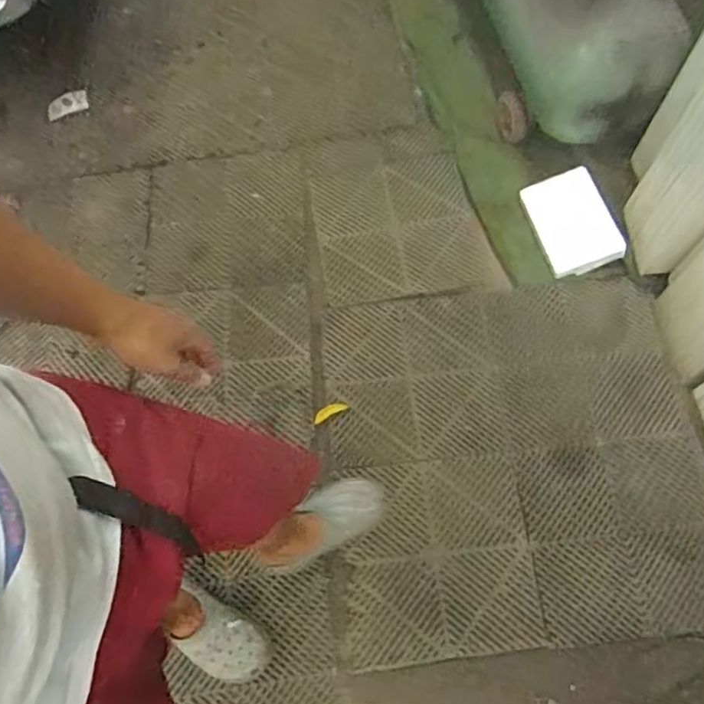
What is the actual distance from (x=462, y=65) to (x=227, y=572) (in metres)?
1.49

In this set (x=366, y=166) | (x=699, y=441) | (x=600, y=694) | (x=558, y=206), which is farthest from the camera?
(x=366, y=166)

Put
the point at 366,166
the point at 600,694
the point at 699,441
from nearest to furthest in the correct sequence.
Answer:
the point at 600,694 < the point at 699,441 < the point at 366,166

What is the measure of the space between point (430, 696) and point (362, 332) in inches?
31.35

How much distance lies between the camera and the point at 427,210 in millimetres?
1610

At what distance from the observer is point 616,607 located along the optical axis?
1.24 m

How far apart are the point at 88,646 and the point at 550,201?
137.7cm

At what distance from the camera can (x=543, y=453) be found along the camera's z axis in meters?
1.35

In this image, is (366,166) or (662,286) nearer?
(662,286)

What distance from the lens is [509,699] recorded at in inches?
47.63

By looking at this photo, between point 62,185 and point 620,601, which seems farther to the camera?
point 62,185

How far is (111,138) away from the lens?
173.2 cm

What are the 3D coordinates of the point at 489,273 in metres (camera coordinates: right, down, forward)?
(0.347, -0.200, 1.534)

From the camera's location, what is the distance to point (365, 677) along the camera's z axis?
4.043ft

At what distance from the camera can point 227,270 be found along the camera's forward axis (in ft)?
5.18

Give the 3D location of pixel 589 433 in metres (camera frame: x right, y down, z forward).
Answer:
(0.535, 0.183, 1.362)

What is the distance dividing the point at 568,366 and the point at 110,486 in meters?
1.15

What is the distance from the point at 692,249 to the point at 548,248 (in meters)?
0.32

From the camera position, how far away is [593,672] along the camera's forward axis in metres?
1.21

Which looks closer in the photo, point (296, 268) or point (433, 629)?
point (433, 629)

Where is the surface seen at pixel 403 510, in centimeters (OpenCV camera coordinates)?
(11.3, 34.8, 134.0)

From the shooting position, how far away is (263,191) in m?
1.67

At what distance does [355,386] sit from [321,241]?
0.41 metres
